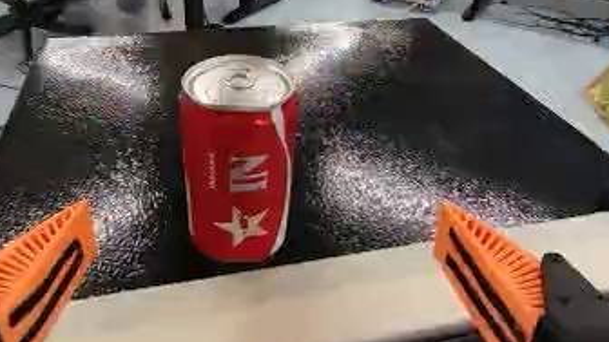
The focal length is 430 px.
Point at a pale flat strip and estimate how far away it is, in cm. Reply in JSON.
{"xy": [209, 326], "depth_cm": 21.3}
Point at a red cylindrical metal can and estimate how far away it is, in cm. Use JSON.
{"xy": [238, 178], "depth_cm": 21.1}
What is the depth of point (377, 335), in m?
0.212
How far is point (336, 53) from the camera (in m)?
0.474
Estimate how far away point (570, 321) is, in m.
0.116
